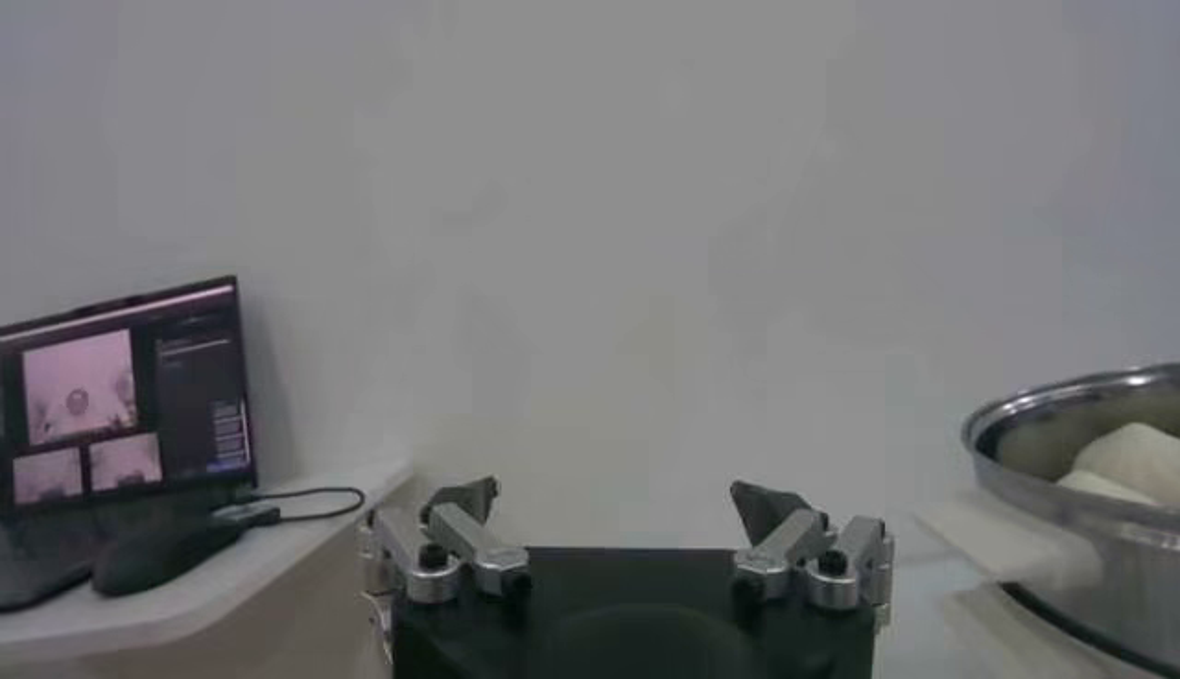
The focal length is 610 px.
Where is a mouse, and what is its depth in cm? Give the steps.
Position in the image: (150, 558)
Endpoints: (161, 527), (178, 576)
Size in pixels = √((178 − 161)² + (576 − 527)²) = 52 px
True size ≈ 4.1 cm
Depth = focal length × true size / size in pixels = 610 × 4.1 / 52 = 48.1 cm
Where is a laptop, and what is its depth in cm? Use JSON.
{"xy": [124, 408], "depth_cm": 73.1}
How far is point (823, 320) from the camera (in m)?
0.64
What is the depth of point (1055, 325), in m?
0.61
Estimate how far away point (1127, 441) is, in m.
0.39
